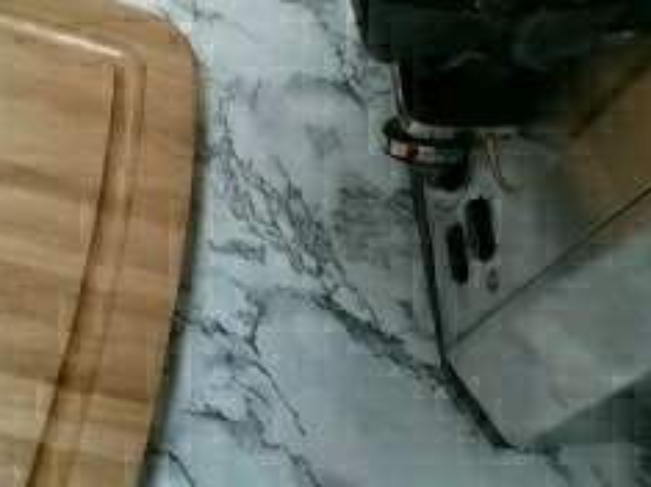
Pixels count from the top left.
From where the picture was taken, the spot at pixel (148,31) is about 0.268 m away.
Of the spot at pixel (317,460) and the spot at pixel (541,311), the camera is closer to the spot at pixel (541,311).
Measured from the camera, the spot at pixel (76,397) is 0.221 m away.
